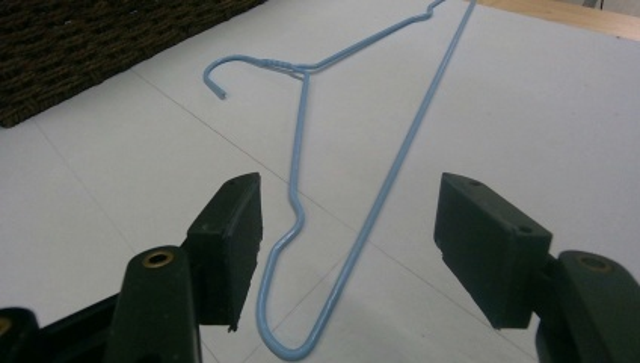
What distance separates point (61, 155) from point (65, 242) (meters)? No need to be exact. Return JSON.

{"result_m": 0.09}

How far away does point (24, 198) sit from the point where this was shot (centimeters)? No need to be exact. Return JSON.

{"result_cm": 22}

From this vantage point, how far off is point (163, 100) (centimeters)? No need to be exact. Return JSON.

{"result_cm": 28}

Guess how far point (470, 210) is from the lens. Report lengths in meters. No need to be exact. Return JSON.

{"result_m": 0.08}

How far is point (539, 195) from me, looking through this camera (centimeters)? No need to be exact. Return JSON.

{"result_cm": 19}

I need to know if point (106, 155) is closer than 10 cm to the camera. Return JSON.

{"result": false}

